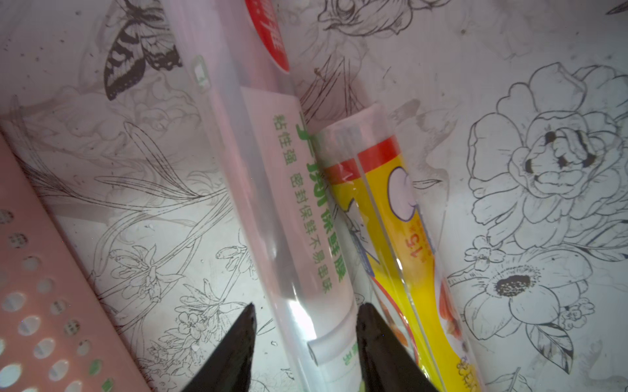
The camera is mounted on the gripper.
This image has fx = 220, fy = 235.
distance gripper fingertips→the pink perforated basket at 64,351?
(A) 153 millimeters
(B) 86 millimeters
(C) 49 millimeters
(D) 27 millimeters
A

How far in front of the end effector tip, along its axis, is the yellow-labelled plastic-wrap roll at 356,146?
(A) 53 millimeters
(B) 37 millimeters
B

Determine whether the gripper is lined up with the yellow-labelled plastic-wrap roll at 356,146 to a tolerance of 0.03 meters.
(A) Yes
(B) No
B

